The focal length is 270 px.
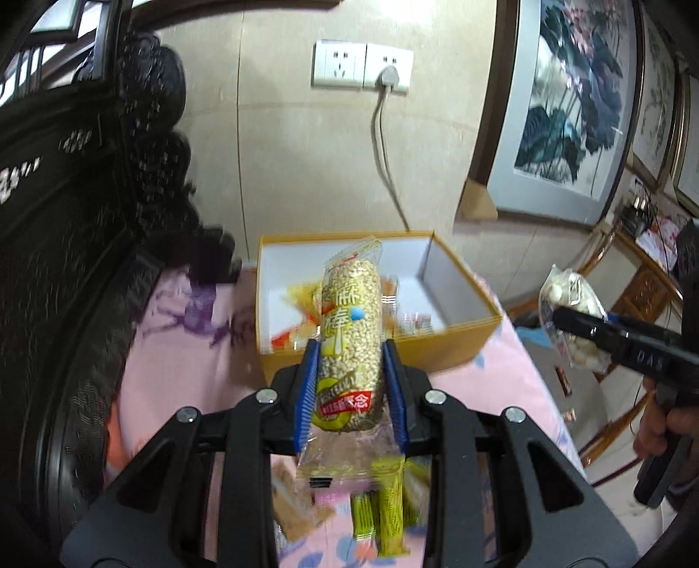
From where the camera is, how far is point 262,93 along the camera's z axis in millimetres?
360

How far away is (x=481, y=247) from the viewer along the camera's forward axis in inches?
26.21

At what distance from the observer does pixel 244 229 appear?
1.713 feet

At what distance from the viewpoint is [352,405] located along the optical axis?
3.64 inches

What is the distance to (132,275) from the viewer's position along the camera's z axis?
0.354 metres

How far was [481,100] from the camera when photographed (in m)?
0.411

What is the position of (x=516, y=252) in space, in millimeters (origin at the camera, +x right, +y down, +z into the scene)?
(513, -77, 706)

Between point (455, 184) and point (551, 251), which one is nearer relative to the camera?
point (455, 184)

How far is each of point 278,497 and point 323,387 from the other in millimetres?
230

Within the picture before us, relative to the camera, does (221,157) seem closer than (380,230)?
Yes

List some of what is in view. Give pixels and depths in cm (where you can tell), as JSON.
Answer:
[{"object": "pink floral tablecloth", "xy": [184, 363], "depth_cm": 35.0}, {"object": "clear-wrapped puffed-grain bar", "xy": [348, 345]}]

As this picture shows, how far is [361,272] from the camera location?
133mm

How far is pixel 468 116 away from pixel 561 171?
333mm

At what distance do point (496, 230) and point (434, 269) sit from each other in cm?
28.6

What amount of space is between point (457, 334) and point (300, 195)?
0.375 metres

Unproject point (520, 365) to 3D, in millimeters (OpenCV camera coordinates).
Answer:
(316, 160, 401)

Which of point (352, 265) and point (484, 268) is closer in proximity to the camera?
point (352, 265)

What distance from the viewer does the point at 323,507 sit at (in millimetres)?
211
